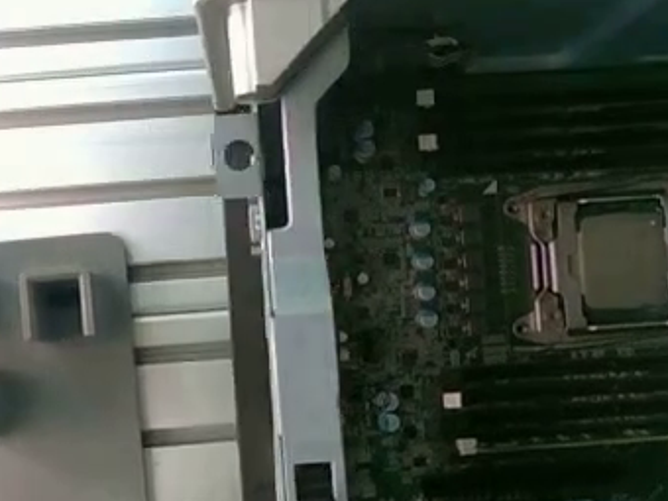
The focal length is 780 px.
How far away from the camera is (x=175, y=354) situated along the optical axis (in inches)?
14.40

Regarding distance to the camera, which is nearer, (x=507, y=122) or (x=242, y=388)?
(x=242, y=388)

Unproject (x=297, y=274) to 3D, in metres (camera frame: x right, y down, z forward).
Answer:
(-0.010, 0.007, 0.216)

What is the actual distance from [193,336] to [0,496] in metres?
0.116

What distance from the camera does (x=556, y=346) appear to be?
14.20 inches

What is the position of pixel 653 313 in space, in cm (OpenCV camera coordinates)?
(14.6, 2.9, 36.7)

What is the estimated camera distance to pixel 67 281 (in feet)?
1.076

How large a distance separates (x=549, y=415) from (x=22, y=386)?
244 millimetres

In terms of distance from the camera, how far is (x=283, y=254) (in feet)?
0.724

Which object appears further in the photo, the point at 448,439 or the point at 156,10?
the point at 156,10

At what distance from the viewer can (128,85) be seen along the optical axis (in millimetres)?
377

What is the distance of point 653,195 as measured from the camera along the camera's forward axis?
0.373 metres

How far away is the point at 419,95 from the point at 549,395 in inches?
5.83

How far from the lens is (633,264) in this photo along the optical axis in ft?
1.202

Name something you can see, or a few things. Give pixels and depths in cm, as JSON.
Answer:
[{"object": "board", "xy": [435, 313], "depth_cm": 35.5}, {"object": "socket", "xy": [615, 262], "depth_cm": 36.6}]

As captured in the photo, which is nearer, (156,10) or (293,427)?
(293,427)

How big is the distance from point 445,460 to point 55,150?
0.235 meters

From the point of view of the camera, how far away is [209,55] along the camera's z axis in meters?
0.244
